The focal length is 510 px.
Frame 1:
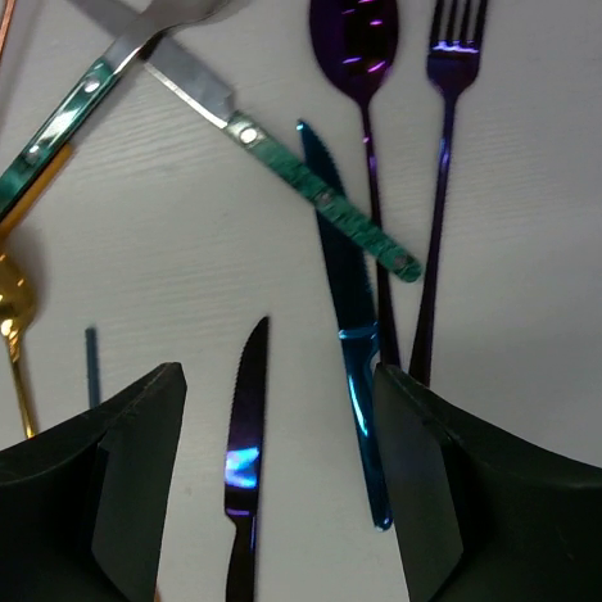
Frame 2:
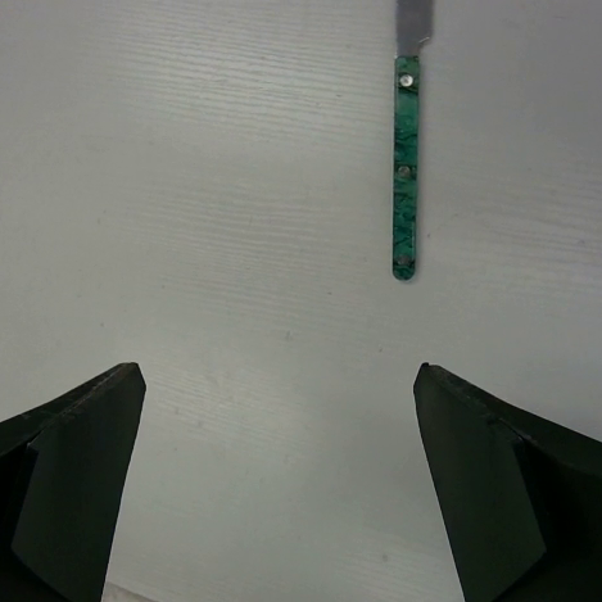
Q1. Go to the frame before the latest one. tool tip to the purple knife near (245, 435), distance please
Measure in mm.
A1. Approx. 136 mm

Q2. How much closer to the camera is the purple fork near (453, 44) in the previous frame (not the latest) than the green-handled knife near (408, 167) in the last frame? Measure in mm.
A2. 43 mm

